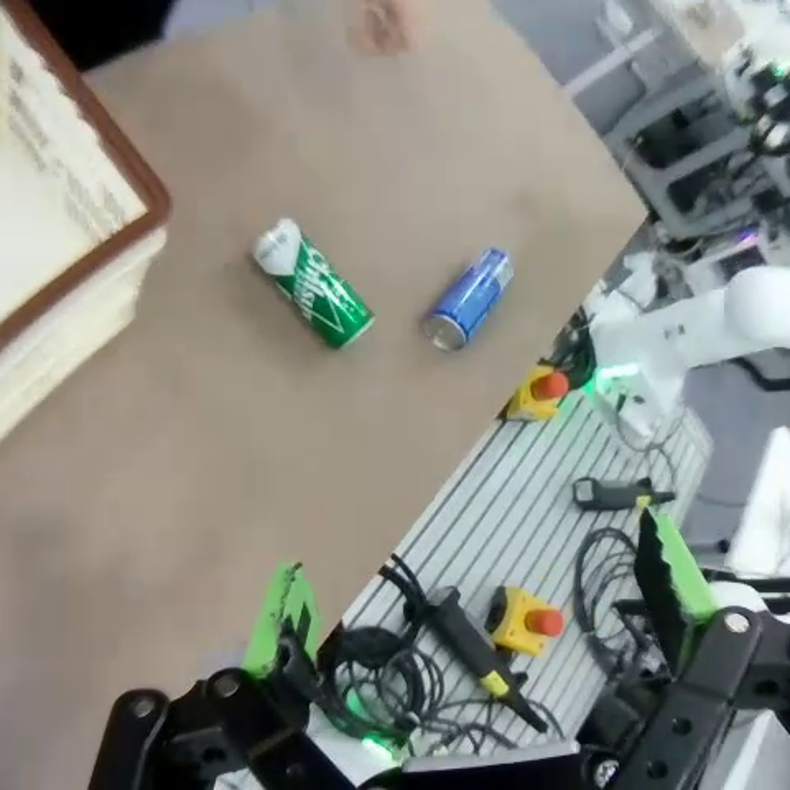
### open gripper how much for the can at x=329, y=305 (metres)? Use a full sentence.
For the can at x=329, y=305, the width is 0.048 metres.

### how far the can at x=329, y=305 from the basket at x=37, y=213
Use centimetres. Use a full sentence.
The can at x=329, y=305 and the basket at x=37, y=213 are 29.5 centimetres apart.

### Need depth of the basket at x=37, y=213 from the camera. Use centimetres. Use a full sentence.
Seen from the camera, the basket at x=37, y=213 lies at a depth of 43.7 centimetres.

